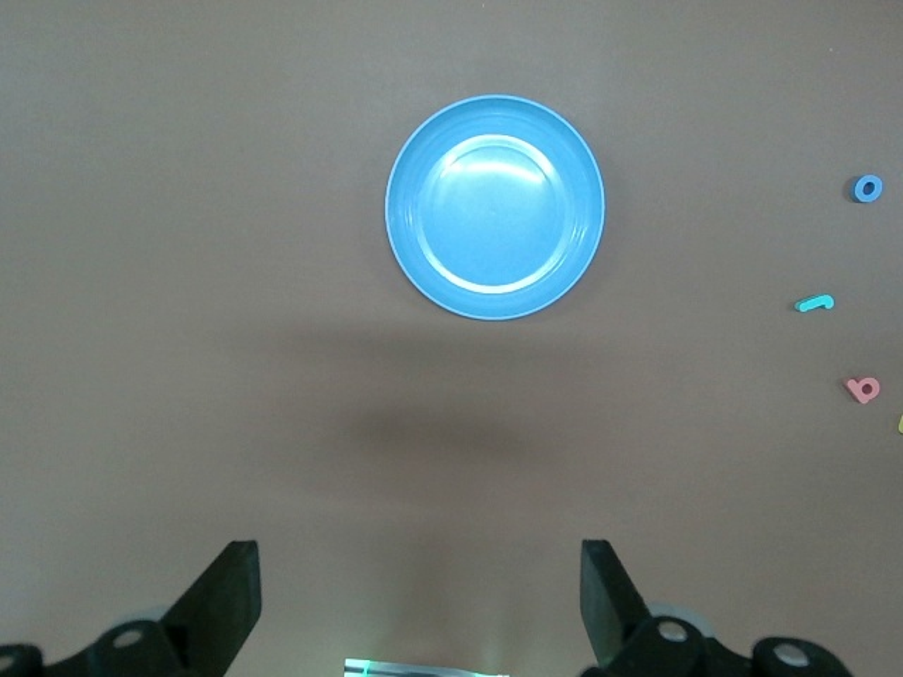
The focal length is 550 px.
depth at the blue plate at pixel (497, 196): 0.51 metres.
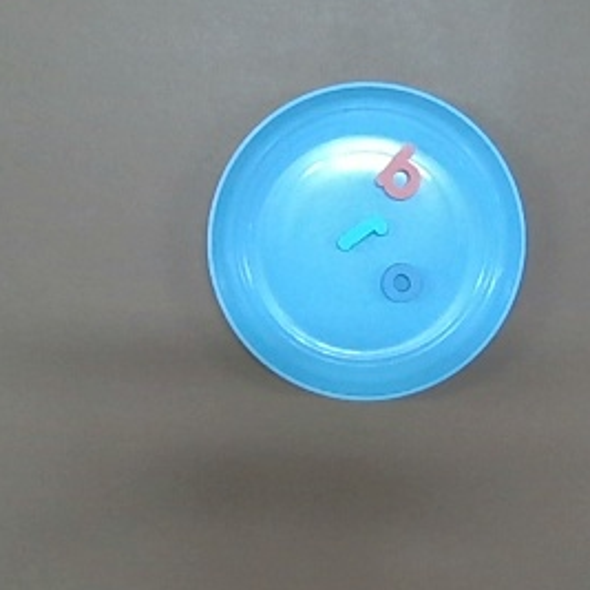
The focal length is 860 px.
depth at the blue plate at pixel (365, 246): 0.55 metres.
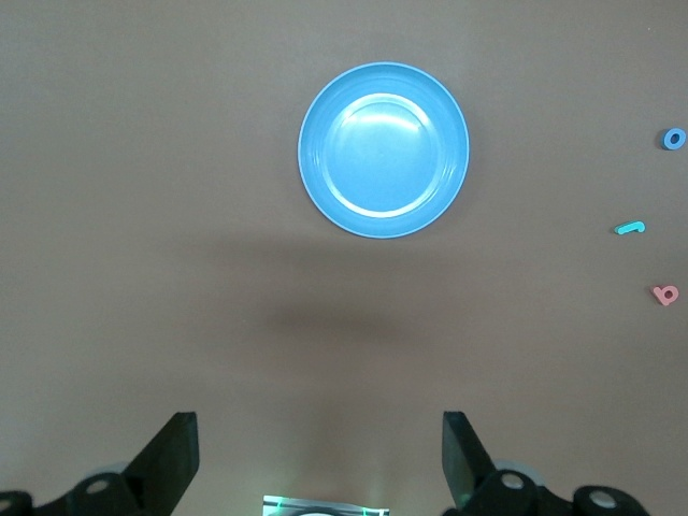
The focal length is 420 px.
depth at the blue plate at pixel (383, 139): 0.49 metres.
